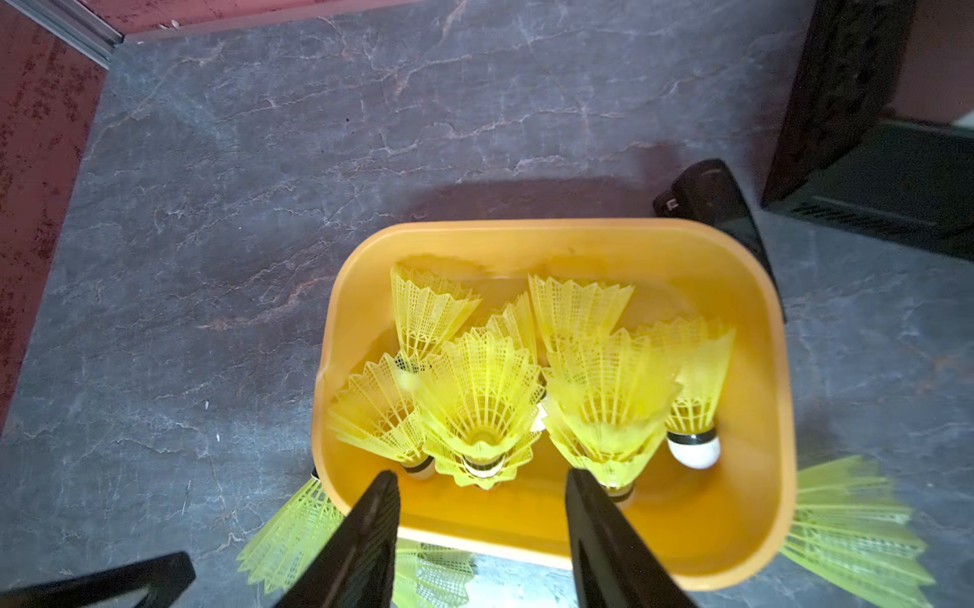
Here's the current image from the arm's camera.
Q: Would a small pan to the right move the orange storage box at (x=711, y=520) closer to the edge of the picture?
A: no
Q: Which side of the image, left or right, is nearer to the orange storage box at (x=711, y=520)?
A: right
